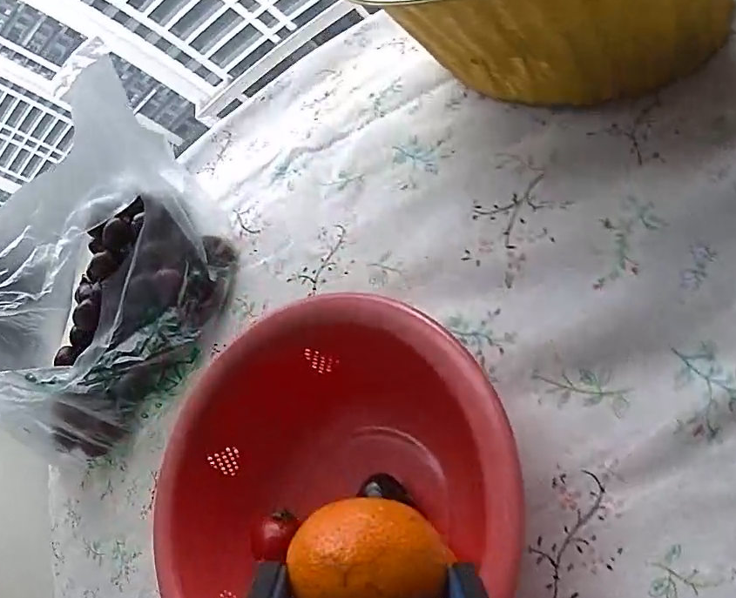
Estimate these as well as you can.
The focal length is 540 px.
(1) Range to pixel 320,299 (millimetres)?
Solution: 237 millimetres
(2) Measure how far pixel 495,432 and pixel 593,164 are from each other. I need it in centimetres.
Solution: 15.9 centimetres
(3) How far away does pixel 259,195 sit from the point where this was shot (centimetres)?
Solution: 40.0 centimetres
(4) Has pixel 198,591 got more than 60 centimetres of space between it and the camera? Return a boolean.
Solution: False
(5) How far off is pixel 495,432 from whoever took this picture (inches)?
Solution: 6.6 inches
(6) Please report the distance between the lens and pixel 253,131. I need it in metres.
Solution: 0.447 metres
